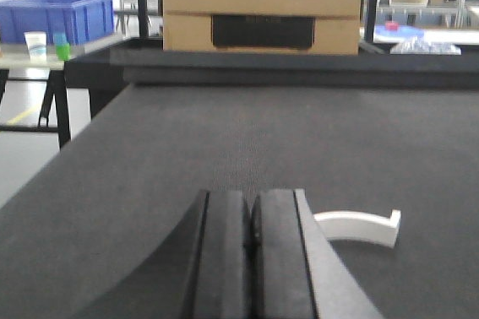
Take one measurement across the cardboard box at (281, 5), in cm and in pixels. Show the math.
Actual span ≈ 44.5 cm
Edges: (163, 2), (359, 7)
Span in pixels = sqrt((359 - 163)^2 + (7 - 2)^2) = 196 px
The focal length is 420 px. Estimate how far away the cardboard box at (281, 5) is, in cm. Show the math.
Distance from the camera = focal length * actual span / span in pixels = 420 * 44.5 / 196 = 95.4 cm
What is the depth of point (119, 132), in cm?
67.6
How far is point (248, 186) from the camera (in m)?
0.505
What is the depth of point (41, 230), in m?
0.412
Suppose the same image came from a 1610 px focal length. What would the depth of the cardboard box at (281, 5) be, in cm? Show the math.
Distance from the camera = focal length * actual span / span in pixels = 1610 * 44.5 / 196 = 365.5 cm
